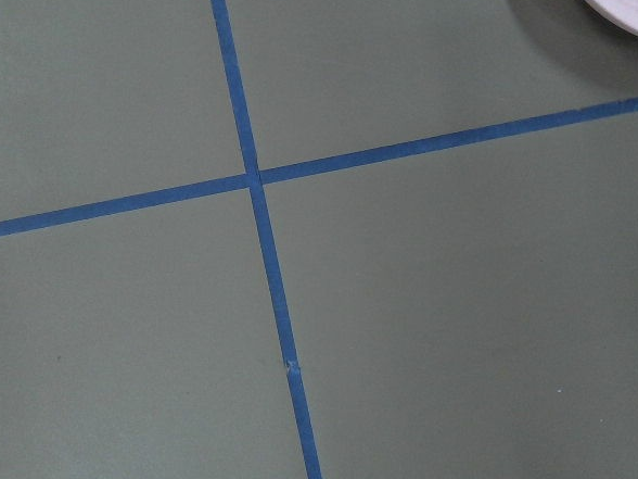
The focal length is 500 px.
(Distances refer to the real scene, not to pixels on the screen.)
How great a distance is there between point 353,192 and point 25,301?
24.5cm

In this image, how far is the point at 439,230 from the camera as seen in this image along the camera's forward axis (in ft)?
1.187

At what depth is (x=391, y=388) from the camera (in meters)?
0.366

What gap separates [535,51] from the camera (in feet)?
1.174

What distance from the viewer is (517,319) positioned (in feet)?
1.199

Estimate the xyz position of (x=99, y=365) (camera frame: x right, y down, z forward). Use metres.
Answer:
(-0.157, 0.090, 0.362)

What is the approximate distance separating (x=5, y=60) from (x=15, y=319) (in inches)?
7.20

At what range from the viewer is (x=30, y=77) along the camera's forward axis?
35.3 centimetres

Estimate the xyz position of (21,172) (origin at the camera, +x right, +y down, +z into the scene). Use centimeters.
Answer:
(-21.0, -4.7, 35.6)

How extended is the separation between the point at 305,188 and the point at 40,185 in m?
0.186

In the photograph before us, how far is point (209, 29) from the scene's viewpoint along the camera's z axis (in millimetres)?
354

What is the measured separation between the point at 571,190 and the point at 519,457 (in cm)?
19.9

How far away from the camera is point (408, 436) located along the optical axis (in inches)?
14.46

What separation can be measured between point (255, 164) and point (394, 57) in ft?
0.408

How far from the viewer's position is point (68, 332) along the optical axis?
0.360m

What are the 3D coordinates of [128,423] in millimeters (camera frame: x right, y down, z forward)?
(-137, 132, 364)

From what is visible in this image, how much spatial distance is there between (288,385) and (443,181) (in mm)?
184

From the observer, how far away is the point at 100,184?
357 mm
